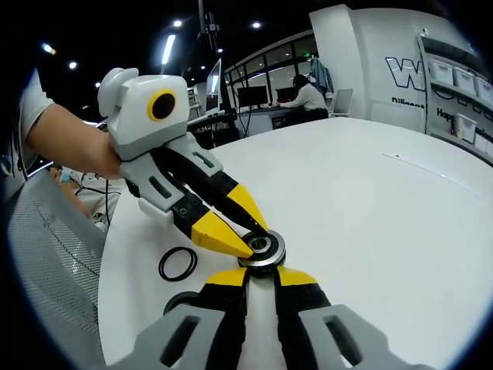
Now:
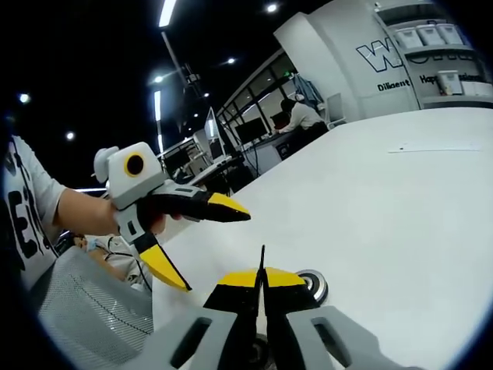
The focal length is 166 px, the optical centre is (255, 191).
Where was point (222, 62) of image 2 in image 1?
[247, 24]
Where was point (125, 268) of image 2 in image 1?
[93, 205]
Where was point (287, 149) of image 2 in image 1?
[282, 123]
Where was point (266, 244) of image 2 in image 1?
hidden
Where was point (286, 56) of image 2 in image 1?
[313, 38]
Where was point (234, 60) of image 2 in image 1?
[259, 25]
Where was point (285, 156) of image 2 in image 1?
[279, 127]
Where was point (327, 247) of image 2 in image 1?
[300, 219]
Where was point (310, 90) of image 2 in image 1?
[324, 77]
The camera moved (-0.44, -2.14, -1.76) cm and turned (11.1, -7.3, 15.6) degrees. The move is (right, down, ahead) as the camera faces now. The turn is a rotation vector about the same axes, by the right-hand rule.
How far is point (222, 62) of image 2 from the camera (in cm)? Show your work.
In image 1: (247, 24)
Lens distortion: too large to triangulate
Estimated depth ≈ 260.7 cm
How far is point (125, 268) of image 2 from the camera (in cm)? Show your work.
In image 1: (93, 205)
Lens distortion: too large to triangulate
Estimated depth ≈ 72.1 cm
